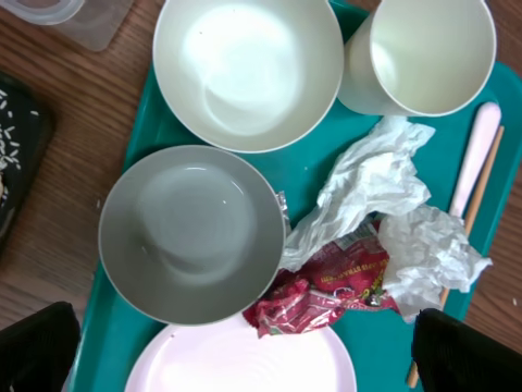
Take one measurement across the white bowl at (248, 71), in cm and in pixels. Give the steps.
True size ≈ 11.7 cm
Edge pixels: (156, 76), (340, 76)
Size in the image = 340 - 156 = 184 px
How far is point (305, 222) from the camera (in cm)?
27.0
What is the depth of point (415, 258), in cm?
22.1
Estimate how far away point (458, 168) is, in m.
0.298
